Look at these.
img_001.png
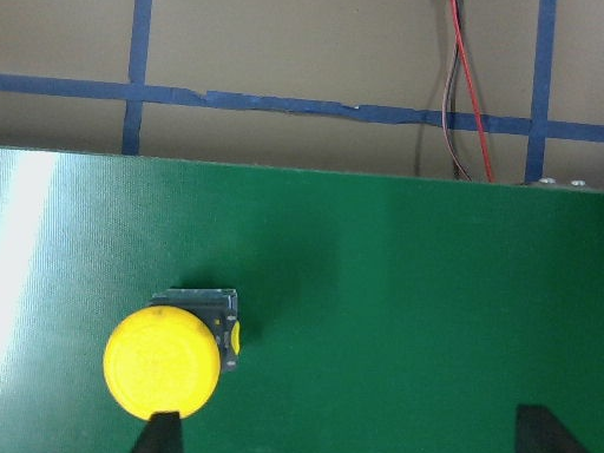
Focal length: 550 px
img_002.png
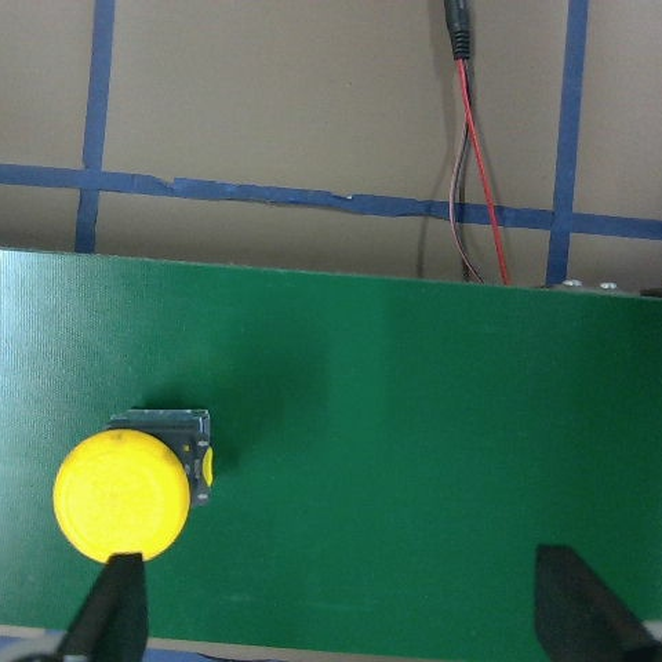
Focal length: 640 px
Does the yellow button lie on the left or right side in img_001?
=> Left.
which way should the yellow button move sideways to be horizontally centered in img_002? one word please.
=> Right.
